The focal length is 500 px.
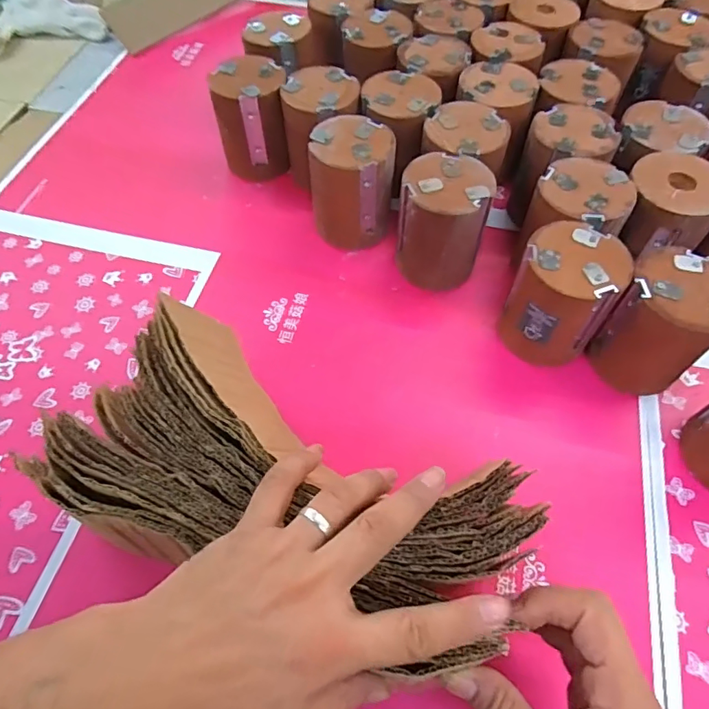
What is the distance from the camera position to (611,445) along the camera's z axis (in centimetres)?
40.9

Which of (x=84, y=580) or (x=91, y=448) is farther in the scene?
(x=84, y=580)

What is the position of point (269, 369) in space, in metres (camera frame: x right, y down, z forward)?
(-0.075, 0.013, 0.440)

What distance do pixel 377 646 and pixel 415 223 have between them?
12.92 inches

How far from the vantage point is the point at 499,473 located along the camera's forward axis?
27.7 cm

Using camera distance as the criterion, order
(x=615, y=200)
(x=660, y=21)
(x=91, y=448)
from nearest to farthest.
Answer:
1. (x=91, y=448)
2. (x=615, y=200)
3. (x=660, y=21)

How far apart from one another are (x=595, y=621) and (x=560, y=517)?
0.152 meters

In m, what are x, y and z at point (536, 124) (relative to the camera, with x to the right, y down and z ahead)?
(0.170, -0.215, 0.466)

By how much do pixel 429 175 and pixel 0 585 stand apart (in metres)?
0.453

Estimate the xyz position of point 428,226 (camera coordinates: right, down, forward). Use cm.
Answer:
(6.3, -11.0, 42.7)

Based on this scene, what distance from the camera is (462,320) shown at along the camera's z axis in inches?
18.78

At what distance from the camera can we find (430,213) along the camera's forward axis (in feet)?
1.367

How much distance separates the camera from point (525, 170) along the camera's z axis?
0.490 metres

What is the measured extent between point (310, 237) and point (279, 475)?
32.9 centimetres

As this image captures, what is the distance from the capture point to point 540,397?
438 mm

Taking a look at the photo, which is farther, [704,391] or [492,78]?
[492,78]

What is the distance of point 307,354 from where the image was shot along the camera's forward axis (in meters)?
0.458

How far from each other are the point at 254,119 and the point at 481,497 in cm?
42.9

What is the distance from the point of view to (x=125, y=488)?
11.05 inches

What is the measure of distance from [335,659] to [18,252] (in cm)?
51.3

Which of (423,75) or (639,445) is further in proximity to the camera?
(423,75)

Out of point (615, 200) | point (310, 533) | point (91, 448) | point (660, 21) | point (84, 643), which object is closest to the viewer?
point (84, 643)

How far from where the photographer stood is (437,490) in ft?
0.880
